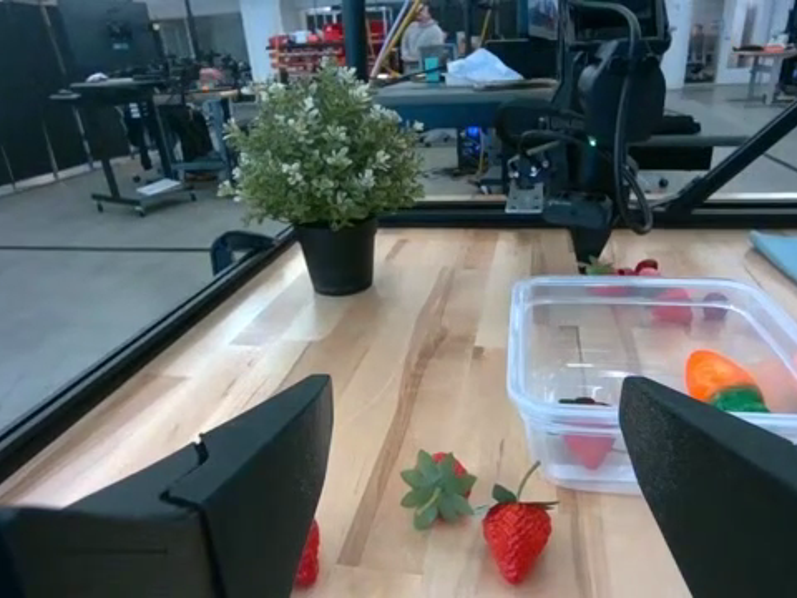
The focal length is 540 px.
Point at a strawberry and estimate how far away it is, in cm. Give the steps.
Location: (515, 525)
Opposite edges: (486, 542), (548, 513)
Size in pixels = √((548 − 486)² + (542 − 513)²) = 68 px
Real size ≈ 3.3 cm
Depth = focal length × real size / size in pixels = 540 × 3.3 / 68 = 26.2 cm
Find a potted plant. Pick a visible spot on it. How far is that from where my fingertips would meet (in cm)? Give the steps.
Where the fingertips would meet: at (479, 398), depth ≈ 11.0 cm
Potted plant: at (327, 173), depth ≈ 46.9 cm
Ahead = object depth − fingertip depth = 46.9 − 11.0 = 35.9 cm
Right of the fingertips ≈ -9.9 cm
Down from the fingertips ≈ -13.3 cm
Total distance = √(ahead² + right² + down²) = √(35.9² + (-9.9)² + (-13.3)²) = 39.5 cm
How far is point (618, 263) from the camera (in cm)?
57.7
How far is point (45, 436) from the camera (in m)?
0.365
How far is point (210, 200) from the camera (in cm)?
363.5
